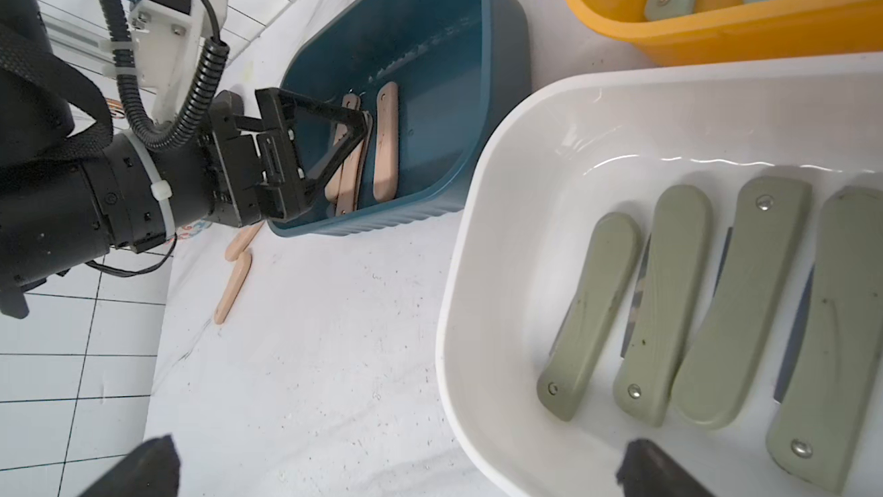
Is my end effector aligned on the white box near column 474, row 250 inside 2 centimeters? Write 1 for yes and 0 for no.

0

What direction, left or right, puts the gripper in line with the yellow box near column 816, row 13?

right

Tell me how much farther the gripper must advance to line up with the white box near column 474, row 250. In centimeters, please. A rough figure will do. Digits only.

13

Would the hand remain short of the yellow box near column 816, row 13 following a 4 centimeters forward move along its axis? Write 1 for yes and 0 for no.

1

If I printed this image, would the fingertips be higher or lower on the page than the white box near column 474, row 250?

lower

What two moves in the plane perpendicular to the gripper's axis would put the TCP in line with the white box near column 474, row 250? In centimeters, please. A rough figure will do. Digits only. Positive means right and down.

4, 3

